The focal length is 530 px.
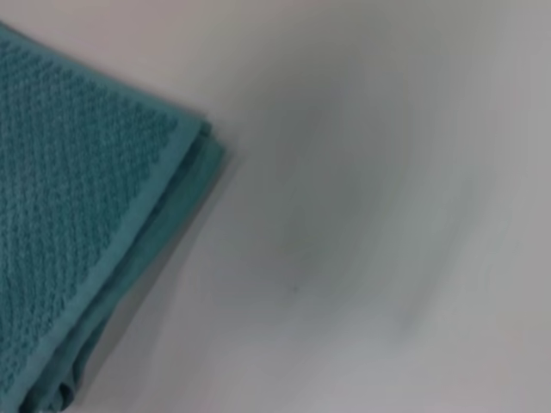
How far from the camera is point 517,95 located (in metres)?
0.295

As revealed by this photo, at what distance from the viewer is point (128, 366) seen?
296 millimetres

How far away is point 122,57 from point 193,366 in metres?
0.176

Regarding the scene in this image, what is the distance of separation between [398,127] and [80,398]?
0.229m

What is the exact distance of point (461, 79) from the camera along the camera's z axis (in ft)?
0.971

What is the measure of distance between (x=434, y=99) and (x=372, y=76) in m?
0.036

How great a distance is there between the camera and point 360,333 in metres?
0.292

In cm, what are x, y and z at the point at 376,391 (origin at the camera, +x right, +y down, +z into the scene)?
(6.2, 10.3, 29.1)

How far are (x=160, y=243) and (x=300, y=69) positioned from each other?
0.406 ft

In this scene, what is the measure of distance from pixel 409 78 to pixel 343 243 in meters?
0.098

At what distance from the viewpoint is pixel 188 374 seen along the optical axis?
0.971 ft

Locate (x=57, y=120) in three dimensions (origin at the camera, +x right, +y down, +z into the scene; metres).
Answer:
(-0.113, -0.045, 0.297)

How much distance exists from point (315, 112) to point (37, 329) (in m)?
0.193

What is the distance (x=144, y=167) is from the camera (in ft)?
0.968

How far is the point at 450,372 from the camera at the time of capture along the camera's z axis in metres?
0.291

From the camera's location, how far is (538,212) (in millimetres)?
293

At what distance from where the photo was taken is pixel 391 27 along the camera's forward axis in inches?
11.71

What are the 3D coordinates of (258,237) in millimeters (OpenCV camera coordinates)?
(-2, 20, 296)
